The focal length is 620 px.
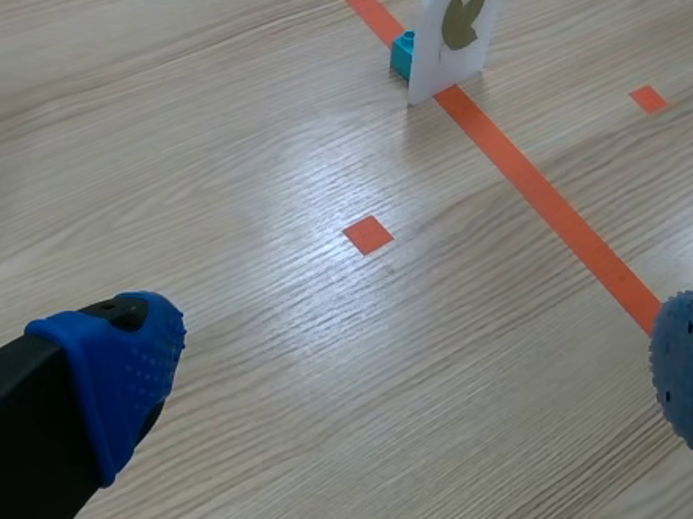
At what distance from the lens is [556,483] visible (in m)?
0.270

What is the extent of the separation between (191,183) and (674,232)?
27.2 centimetres

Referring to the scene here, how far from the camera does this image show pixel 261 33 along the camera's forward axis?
1.355 ft

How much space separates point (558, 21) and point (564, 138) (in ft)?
0.360

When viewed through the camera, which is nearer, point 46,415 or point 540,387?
point 46,415

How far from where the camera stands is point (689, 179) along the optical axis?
36.7 centimetres

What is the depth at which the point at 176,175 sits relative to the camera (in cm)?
35.0

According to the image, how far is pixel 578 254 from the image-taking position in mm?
334

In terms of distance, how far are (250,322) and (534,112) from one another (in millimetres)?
221

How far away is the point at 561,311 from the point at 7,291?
10.93 inches

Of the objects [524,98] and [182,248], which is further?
[524,98]

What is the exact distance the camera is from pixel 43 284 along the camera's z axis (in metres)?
0.311

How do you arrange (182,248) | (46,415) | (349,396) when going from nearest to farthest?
(46,415) < (349,396) < (182,248)

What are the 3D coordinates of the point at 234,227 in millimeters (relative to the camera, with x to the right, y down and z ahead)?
(-59, -16, 334)

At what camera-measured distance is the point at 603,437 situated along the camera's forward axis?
281 millimetres

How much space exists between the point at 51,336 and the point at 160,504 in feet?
0.658

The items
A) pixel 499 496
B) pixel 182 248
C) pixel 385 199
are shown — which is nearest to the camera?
pixel 499 496

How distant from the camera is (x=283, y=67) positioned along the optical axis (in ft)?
1.307

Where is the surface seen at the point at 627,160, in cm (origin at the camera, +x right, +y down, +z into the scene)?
(17.0, -6.0, 37.2)

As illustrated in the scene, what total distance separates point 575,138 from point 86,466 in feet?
1.165

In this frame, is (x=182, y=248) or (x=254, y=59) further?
(x=254, y=59)

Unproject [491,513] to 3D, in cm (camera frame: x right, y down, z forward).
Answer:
(6.3, 11.1, 26.2)

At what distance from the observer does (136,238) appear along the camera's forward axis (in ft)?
1.074
